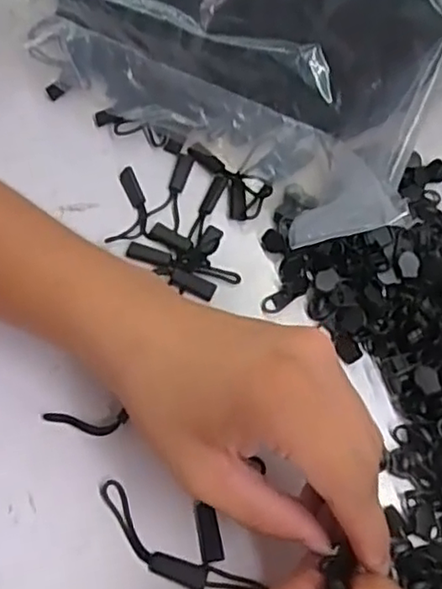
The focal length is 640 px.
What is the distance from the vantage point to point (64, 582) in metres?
0.279

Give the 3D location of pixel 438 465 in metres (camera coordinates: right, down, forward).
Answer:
(0.095, 0.074, 0.298)

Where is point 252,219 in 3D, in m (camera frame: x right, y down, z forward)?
(0.016, -0.043, 0.347)

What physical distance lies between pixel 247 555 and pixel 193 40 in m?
0.250

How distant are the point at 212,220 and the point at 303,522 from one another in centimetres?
16.4

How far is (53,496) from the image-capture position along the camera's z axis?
29.0cm

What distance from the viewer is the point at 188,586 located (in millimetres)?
281

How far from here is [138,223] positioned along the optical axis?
1.128ft

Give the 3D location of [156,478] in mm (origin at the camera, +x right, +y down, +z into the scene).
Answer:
(-30, 81, 295)

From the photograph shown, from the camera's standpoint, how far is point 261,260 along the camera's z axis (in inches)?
13.50

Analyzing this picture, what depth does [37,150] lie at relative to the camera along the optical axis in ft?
1.202

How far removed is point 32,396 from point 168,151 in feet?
0.508

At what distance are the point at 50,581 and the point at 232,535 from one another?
0.079 metres

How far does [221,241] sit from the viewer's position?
1.116ft

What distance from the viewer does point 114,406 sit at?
0.306 m

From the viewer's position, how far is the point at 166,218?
347mm
